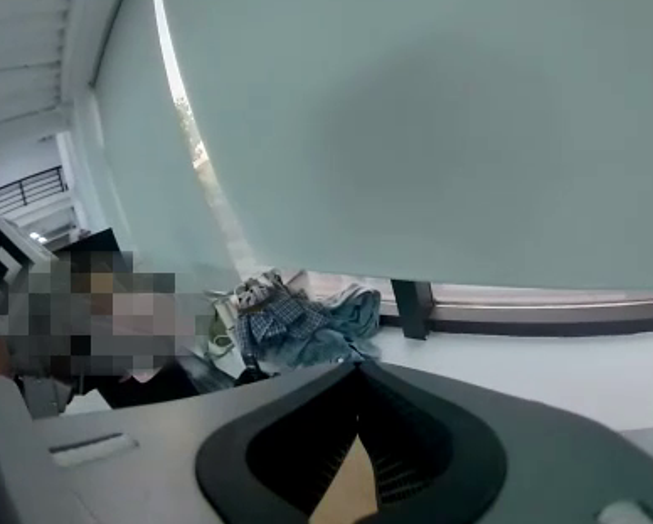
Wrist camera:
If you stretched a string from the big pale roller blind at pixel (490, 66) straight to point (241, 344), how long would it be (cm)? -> Around 90.4 cm.
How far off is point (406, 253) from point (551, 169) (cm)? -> I'd say 38.7 cm.
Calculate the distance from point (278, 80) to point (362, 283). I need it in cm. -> Approximately 70.4 cm.
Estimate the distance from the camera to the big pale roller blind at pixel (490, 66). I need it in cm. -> The depth is 33.1 cm.
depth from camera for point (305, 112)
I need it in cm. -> The camera is 63.4 cm from point (305, 112).
